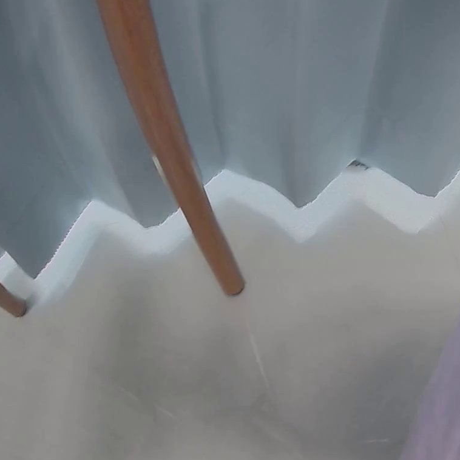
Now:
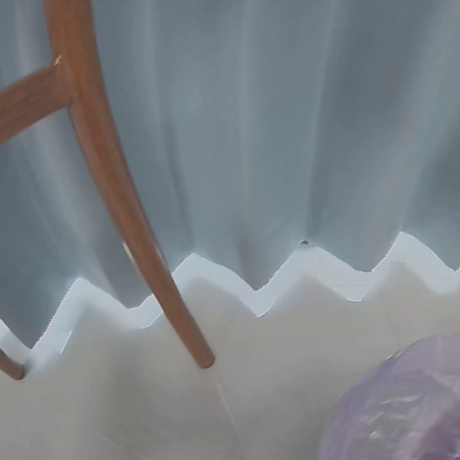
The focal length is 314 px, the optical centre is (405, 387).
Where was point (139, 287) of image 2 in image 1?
[163, 202]
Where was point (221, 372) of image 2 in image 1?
[252, 301]
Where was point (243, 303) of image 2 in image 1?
[282, 226]
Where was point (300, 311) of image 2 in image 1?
[348, 238]
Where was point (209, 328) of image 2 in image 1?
[241, 253]
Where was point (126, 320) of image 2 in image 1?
[145, 243]
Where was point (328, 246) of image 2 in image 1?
[384, 165]
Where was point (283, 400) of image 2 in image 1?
[328, 338]
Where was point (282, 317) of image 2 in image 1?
[328, 243]
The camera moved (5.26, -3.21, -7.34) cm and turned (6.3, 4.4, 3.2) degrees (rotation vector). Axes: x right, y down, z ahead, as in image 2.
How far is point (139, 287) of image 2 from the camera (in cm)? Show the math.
In image 1: (163, 202)
Lens distortion: too large to triangulate
Depth ≈ 37.2 cm
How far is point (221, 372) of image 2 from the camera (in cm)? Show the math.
In image 1: (252, 301)
Lens distortion: too large to triangulate
Depth ≈ 42.3 cm
